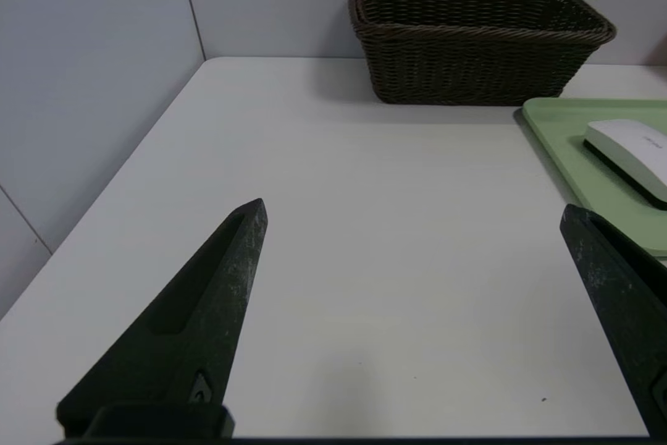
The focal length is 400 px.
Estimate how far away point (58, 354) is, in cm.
23.5
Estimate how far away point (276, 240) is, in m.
0.31
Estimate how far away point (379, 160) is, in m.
0.40
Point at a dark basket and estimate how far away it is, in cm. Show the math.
Pixel: (457, 51)
Edges: (365, 52), (591, 52)
Apparent size = 591 − 365 = 226 px
Physical size ≈ 25.2 cm
Depth = focal length × physical size ÷ apparent size = 400 × 25.2 ÷ 226 = 44.6 cm
